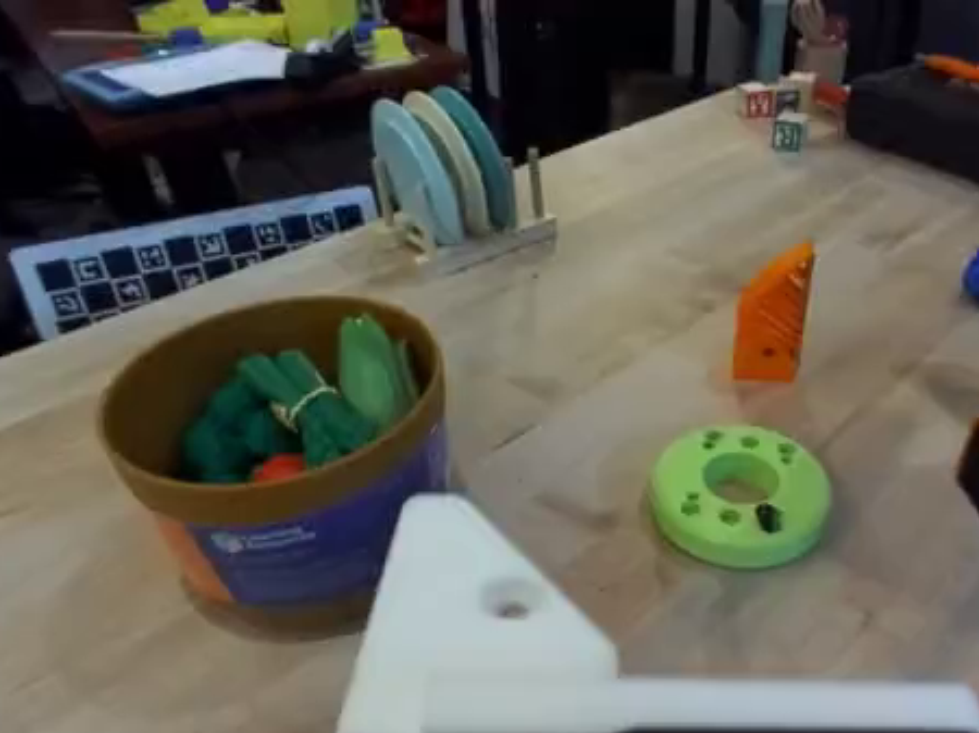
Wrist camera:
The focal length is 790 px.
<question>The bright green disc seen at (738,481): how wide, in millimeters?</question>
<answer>87</answer>
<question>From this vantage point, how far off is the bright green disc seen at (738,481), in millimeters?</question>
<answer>418</answer>
